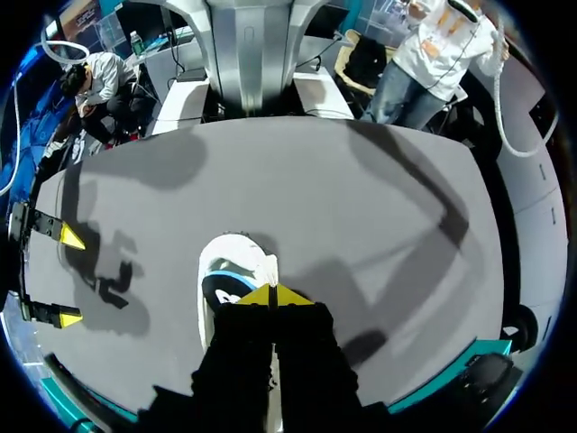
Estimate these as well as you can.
Q1. Work out how far the white shoe at (230, 271) is from the camera's viewpoint. (Unit: millimetres) A rough figure will do. Leave out the unit.
A1. 150

Q2. For my depth test, please say which of point (347, 279) and point (424, 159) is the farther object.
A2. point (424, 159)

Q3. Is the separation between point (303, 72) and the camera under 380 millimetres? Answer yes or no.
A3. No.

Q4. How far from the camera would you say point (405, 103) is? (Unit: millimetres) A rough figure will do. Leave out the unit.
A4. 706

